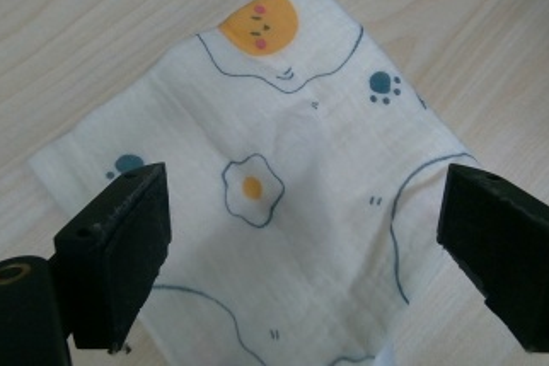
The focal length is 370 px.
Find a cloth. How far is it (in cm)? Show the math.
Pixel: (299, 140)
Edge pixels: (163, 57), (386, 343)
Size in the image = sqrt((386 - 163)**2 + (343 - 57)**2) = 363 px
True size ~ 15.5 cm
Distance from the camera = focal length * true size / size in the image = 370 * 15.5 / 363 = 15.8 cm
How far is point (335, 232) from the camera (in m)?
0.161
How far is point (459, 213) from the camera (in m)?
0.091
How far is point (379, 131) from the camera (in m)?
0.165
